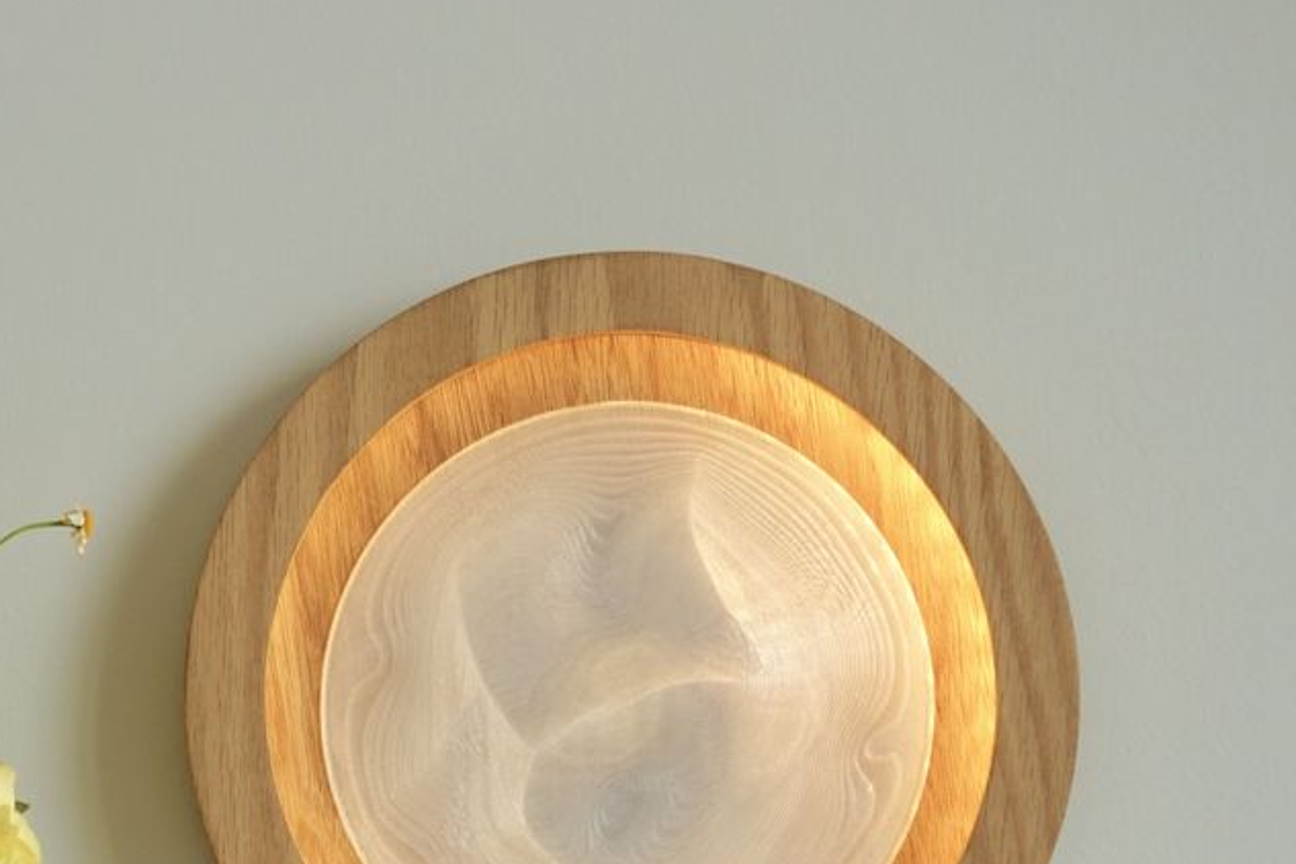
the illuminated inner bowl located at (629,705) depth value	1.010 m.
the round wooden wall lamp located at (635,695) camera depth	1.010 m.
